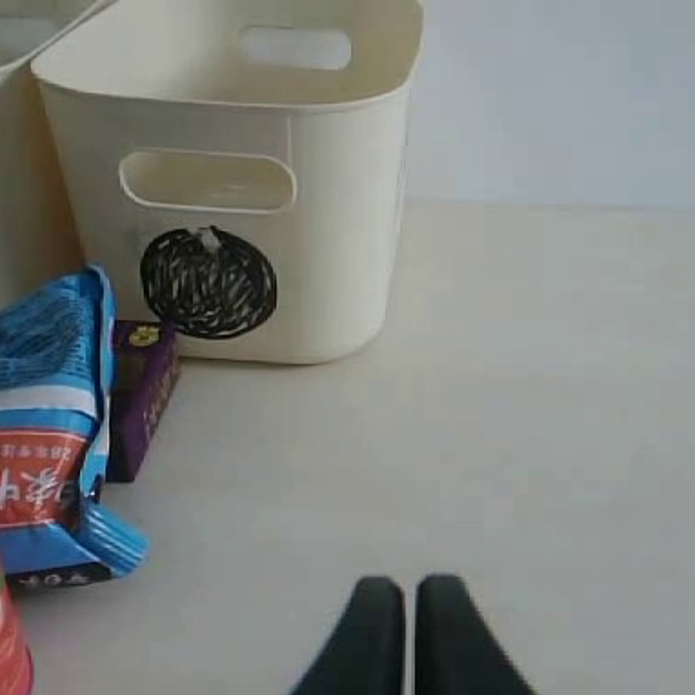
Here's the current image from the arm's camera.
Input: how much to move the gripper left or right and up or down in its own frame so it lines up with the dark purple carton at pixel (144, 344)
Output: Left by 12.9 centimetres; down by 5.5 centimetres
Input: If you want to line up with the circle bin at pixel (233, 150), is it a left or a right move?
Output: Left
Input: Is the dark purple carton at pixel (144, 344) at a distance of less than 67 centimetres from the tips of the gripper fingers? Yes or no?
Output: Yes
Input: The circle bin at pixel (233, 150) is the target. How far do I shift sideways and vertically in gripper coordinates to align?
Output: Left by 7.9 centimetres; up by 3.6 centimetres
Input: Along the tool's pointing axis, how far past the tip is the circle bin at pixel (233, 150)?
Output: 30.8 centimetres
